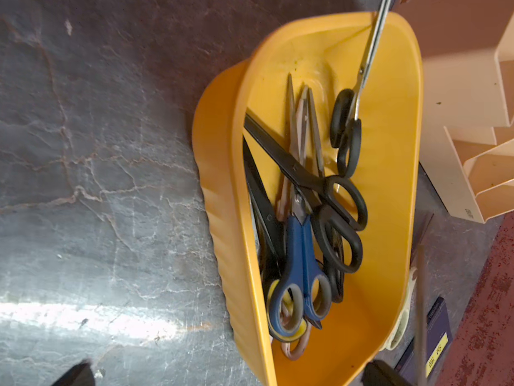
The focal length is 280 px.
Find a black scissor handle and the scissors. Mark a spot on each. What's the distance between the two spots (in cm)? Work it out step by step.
Black scissor handle: pixel (327, 221), depth ~ 20.9 cm
Scissors: pixel (346, 123), depth ~ 20.2 cm
Difference in the image plane ~ 6.7 cm
Depth difference = 20.9 - 20.2 = 0.7 cm
Total distance = sqrt(difference in the image plane**2 + depth difference**2) = sqrt(6.7**2 + 0.7**2) = 6.7 cm
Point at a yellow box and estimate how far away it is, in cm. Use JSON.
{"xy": [352, 327], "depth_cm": 26.8}
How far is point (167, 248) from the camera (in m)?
0.185
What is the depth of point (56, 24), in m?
0.128
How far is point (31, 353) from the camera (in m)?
0.153
